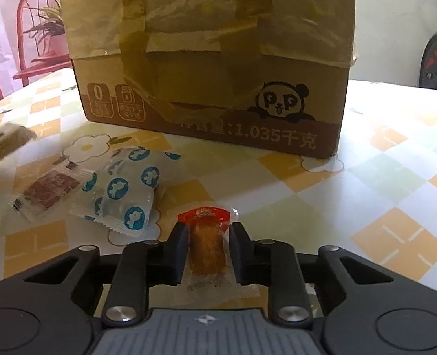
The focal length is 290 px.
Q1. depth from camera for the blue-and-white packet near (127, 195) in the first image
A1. 0.204 metres

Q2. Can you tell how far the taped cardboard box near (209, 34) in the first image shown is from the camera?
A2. 0.229 metres

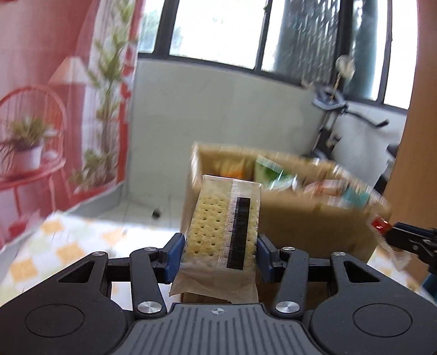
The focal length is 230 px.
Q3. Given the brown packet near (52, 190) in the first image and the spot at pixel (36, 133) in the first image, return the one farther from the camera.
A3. The spot at pixel (36, 133) in the first image

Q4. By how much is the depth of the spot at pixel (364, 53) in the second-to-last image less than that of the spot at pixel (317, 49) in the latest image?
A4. 0.256 metres

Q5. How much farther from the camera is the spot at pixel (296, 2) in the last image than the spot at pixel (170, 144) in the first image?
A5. 1.224 metres

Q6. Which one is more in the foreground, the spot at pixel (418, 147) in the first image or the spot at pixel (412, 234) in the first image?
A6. The spot at pixel (412, 234) in the first image

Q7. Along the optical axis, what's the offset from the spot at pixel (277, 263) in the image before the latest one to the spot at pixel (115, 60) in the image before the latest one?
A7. 0.199 metres

